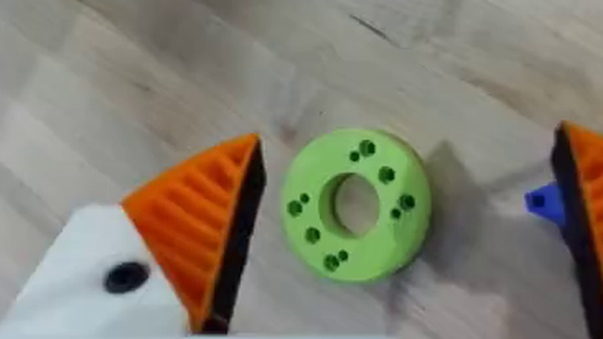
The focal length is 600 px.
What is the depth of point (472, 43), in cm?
35.0
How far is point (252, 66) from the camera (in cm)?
39.4
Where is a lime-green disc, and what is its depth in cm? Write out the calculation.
Location: (355, 152)
Opposite edges: (356, 130), (356, 282)
Size in the image = 282 − 130 = 152 px
Physical size ≈ 8.6 cm
Distance = focal length × physical size / size in the image = 600 × 8.6 / 152 = 33.9 cm
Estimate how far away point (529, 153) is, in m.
0.34
